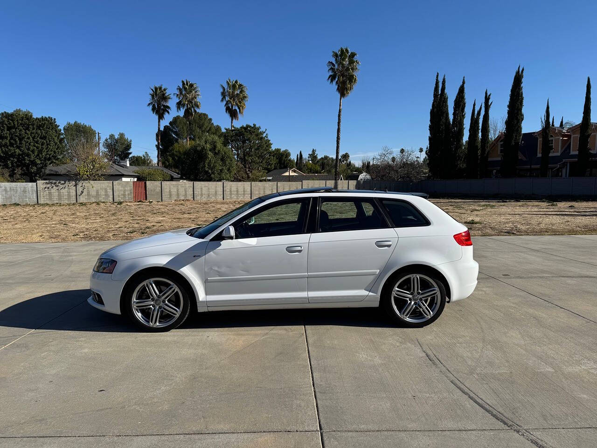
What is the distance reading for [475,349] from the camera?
14.0 ft

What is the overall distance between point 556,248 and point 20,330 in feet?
36.2

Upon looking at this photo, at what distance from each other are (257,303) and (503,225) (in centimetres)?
1399

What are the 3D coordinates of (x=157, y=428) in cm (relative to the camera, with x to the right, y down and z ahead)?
(-100, 145, 294)

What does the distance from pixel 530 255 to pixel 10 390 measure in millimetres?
9559

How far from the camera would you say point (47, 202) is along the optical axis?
33969mm

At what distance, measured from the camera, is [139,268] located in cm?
460

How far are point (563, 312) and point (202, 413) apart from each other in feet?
15.4

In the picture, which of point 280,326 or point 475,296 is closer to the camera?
point 280,326

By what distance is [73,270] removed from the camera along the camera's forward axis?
8125 millimetres

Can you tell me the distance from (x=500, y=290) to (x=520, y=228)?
9.62 m

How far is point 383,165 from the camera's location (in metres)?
56.0

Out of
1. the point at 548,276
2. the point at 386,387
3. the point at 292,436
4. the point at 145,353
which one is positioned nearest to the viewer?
the point at 292,436

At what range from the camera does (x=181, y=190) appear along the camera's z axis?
4000cm

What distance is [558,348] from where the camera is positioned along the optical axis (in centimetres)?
423

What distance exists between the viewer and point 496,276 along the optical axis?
740 cm

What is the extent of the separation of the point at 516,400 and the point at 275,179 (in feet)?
252

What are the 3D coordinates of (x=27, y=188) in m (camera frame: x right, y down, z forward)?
(-21.68, -2.85, 33.03)

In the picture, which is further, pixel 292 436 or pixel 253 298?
pixel 253 298

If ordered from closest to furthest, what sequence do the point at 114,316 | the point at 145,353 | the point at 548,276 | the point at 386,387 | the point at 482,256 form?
the point at 386,387 → the point at 145,353 → the point at 114,316 → the point at 548,276 → the point at 482,256

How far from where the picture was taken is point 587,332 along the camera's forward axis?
466cm

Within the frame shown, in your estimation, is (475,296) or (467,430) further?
(475,296)

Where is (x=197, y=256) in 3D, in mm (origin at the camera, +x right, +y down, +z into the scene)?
(-1128, 364, 4637)
